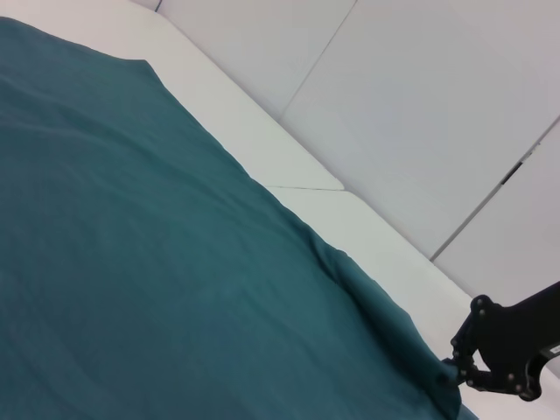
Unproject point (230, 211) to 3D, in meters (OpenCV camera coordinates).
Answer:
(-0.046, -0.002, 0.562)

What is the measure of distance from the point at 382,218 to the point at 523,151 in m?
0.234

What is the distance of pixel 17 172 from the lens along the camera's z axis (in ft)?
1.326

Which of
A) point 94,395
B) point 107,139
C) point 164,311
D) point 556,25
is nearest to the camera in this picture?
point 94,395

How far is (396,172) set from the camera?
873 mm

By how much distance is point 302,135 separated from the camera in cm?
97.5

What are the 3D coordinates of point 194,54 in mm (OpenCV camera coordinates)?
(-153, -306, 1035)

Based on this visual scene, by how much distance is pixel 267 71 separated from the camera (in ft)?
3.312

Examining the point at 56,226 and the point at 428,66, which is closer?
the point at 56,226

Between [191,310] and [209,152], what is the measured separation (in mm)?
313

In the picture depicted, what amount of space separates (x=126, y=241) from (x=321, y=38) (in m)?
0.648

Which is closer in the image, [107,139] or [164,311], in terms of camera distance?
[164,311]

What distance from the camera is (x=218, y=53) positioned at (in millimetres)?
1074

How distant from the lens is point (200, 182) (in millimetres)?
579

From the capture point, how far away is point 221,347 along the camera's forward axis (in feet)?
1.229

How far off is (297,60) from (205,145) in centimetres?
37.6

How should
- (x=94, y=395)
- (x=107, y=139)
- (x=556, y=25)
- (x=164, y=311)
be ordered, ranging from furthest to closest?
(x=556, y=25) → (x=107, y=139) → (x=164, y=311) → (x=94, y=395)

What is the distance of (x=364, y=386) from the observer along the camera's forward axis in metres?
0.440

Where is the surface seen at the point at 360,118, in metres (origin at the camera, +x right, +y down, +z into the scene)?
(0.146, -0.160, 0.904)

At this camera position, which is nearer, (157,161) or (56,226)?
(56,226)

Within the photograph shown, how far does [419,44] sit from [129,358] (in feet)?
2.290

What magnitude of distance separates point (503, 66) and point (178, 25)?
0.658m

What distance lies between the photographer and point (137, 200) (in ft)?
1.547
